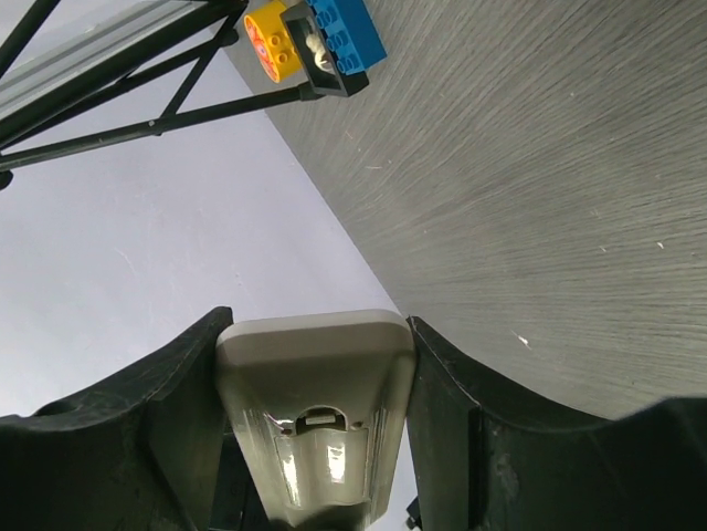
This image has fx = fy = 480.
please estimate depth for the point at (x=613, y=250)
About 24.9cm.
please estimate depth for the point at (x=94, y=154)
About 70.8cm.
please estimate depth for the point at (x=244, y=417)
About 12.2cm.
